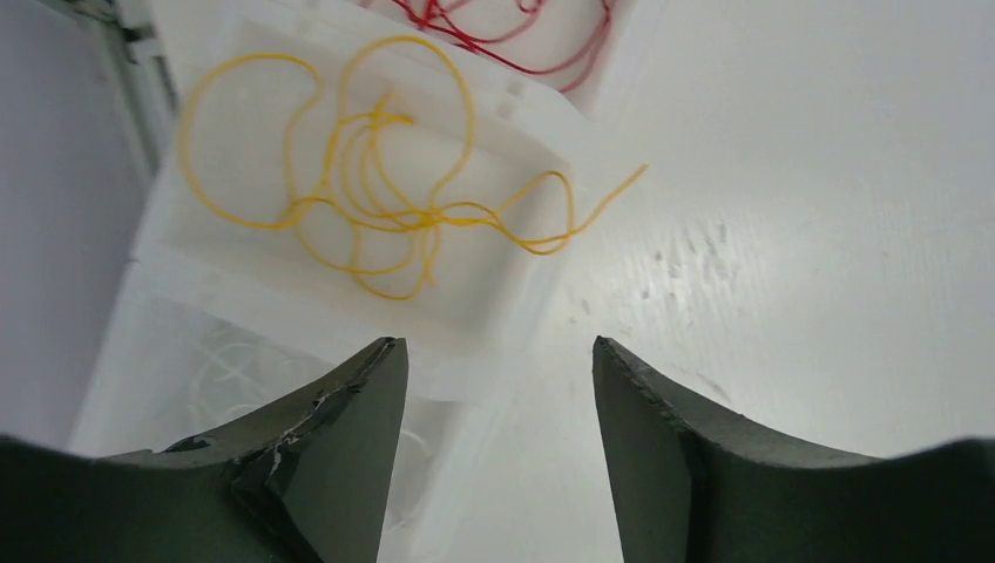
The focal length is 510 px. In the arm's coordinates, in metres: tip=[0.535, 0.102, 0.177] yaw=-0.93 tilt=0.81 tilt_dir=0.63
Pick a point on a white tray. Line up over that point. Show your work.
White tray: at (516, 307)
Spot straight below the gripper: (500, 306)
Offset right in the picture ≈ 0.008 m
Offset up in the picture ≈ 0.000 m
Picture right, in the arm's axes = (cos(yaw), sin(yaw)) = (cos(-0.93), sin(-0.93)) = (0.598, -0.802)
Picture up, in the arm's axes = (-sin(yaw), cos(yaw)) = (0.802, 0.598)
Move = offset right * picture right + offset up * picture up = 0.008 * (0.598, -0.802) + 0.000 * (0.802, 0.598) = (0.005, -0.006) m
New position = tip + move = (0.535, 0.102) + (0.005, -0.006) = (0.540, 0.096) m
Distance to move = sqrt(0.005^2 + (-0.006)^2) = 0.008 m
Lined up before the move (within 0.02 m)? 0.008 < 0.02, so yes
